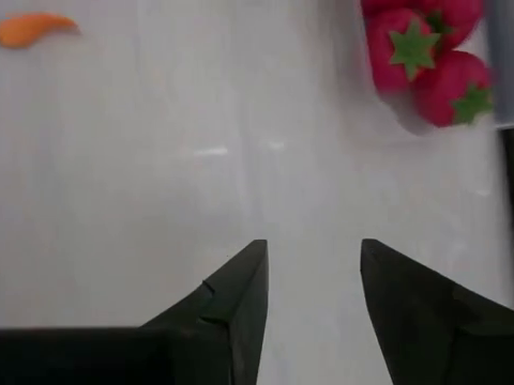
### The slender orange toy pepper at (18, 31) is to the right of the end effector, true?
nope

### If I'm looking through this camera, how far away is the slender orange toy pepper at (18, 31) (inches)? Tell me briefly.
Estimated at 9.9 inches.

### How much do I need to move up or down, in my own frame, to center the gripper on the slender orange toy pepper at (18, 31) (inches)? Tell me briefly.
Should be 3.1 inches up.

